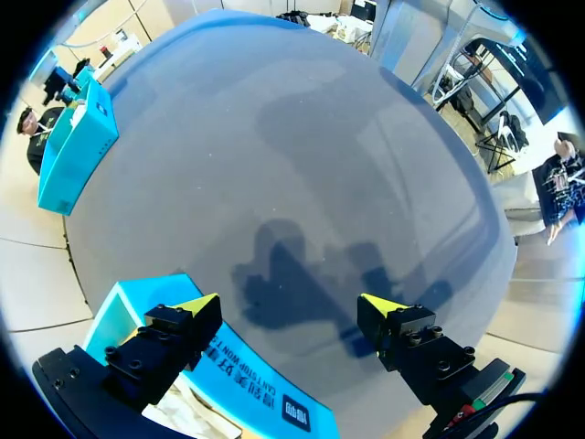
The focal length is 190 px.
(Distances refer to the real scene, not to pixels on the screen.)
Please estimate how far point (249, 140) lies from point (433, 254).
14.8 inches
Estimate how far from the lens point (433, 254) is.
10.6 inches
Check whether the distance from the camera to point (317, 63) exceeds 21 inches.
No
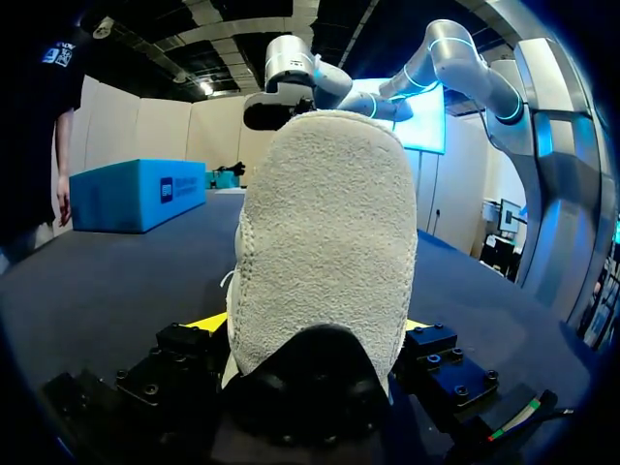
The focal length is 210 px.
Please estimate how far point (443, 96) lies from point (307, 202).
71.8 inches
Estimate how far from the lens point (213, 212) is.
19.6 inches
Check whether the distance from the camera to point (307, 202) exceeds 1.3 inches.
Yes
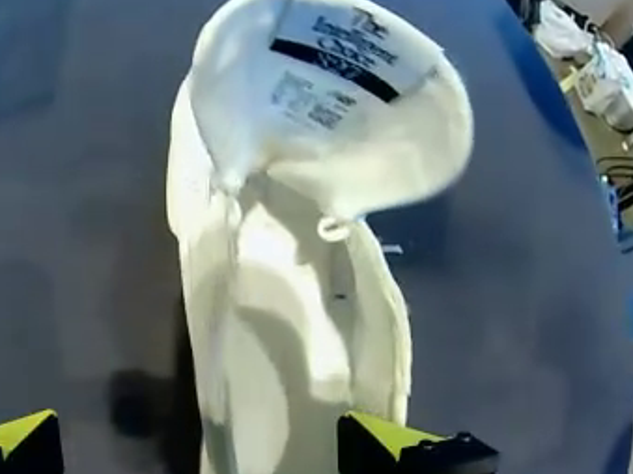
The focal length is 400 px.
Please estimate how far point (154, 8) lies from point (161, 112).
5.0 inches
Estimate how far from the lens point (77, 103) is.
9.5 inches
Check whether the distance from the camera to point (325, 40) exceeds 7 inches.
No
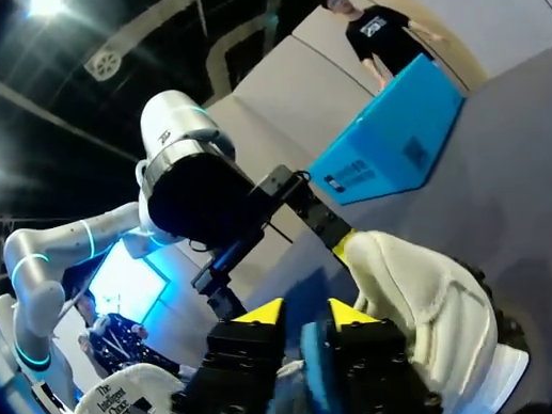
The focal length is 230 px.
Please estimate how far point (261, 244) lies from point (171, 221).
59.3 inches
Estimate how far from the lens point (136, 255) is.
22.1 inches
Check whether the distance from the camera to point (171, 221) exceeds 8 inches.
No
